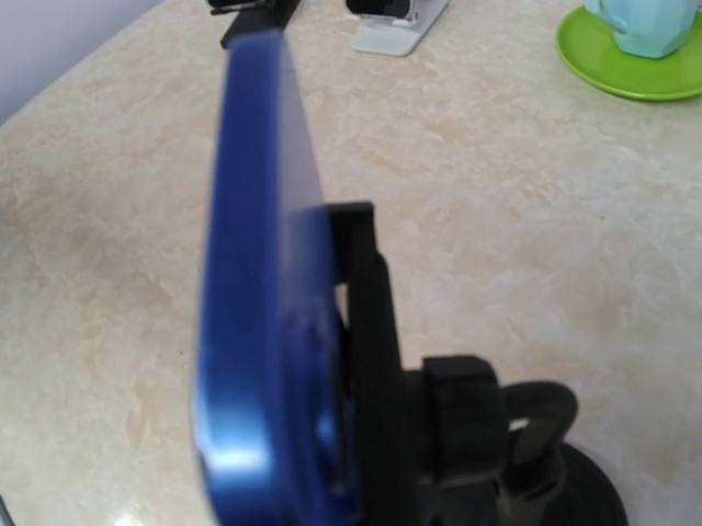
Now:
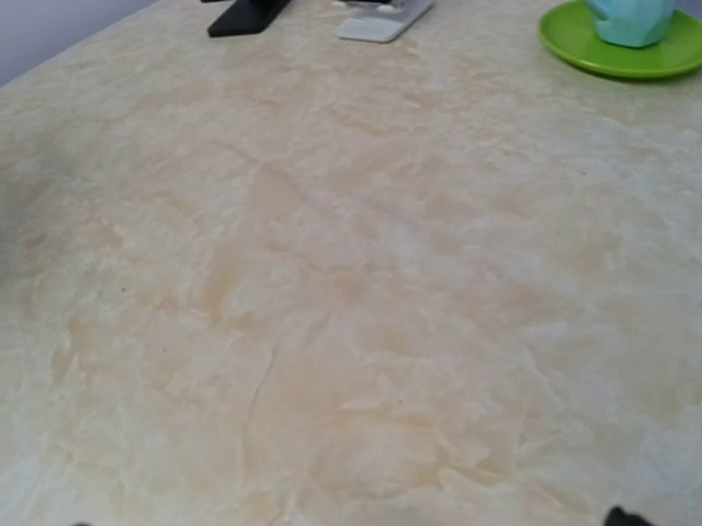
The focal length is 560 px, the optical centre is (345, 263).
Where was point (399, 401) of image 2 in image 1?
hidden
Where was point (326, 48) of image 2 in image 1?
[343, 64]
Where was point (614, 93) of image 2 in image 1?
[633, 116]
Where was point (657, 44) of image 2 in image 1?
[678, 51]
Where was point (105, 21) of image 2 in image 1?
[114, 25]
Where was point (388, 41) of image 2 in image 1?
[405, 54]
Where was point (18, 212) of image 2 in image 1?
[64, 263]
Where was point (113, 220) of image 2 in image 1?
[159, 275]
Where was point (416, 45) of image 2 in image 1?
[433, 59]
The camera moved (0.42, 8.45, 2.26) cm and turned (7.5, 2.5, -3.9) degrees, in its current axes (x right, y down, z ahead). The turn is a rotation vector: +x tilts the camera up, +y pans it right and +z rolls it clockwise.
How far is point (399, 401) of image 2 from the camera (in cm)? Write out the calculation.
Match in image 1: hidden, so can't triangulate
Estimated depth ≈ 25.3 cm
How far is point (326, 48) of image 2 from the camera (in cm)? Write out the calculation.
Match in image 1: (343, 64)
Lens distortion: too large to triangulate
Estimated depth ≈ 51.9 cm
